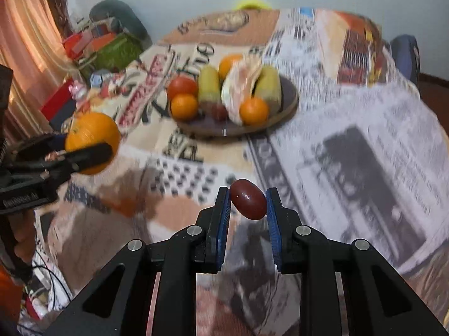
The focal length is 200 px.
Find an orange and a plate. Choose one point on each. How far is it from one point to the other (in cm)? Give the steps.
Orange: pixel (254, 109), depth ≈ 21.7 cm
Plate: pixel (203, 125), depth ≈ 24.8 cm
Offset across the image ≈ 6.6 cm
Depth offset = 24.8 - 21.7 = 3.1 cm
Distance = sqrt(offset across the image^2 + depth offset^2) = sqrt(6.6^2 + 3.1^2) = 7.3 cm
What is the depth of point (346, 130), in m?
0.222
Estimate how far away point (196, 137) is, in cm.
25.9
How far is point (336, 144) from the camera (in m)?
0.215
